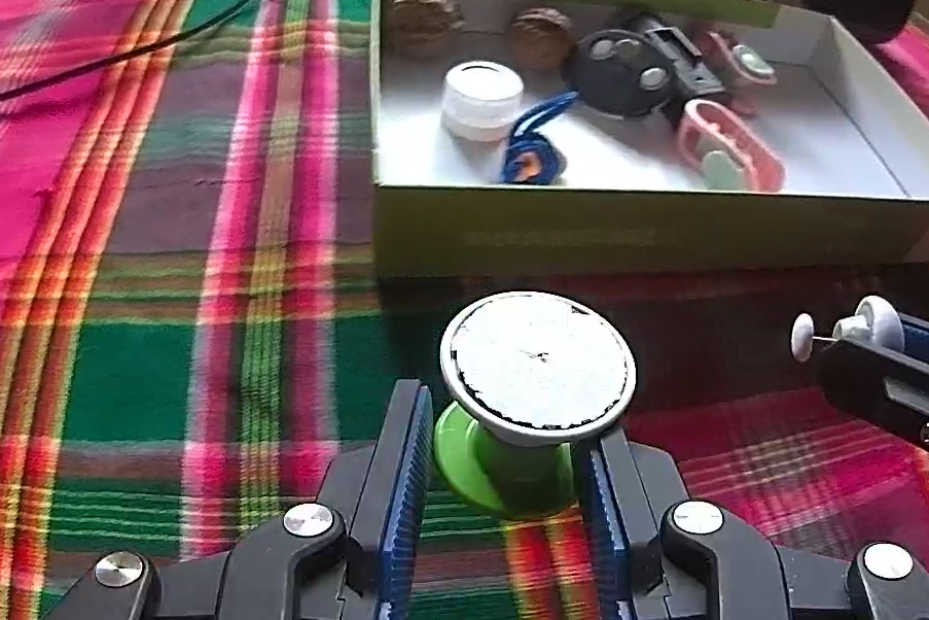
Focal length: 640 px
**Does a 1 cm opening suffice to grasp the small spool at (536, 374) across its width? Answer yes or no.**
no

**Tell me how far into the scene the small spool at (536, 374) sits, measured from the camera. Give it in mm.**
103 mm

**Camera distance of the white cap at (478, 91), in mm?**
219 mm

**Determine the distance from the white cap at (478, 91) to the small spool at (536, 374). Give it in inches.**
5.4 in

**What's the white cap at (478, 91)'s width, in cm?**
2.8 cm

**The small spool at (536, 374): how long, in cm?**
4.2 cm

